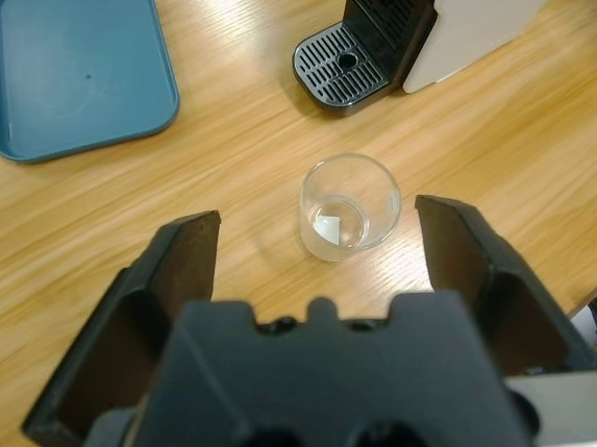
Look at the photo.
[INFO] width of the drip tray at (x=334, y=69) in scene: 7.1 cm
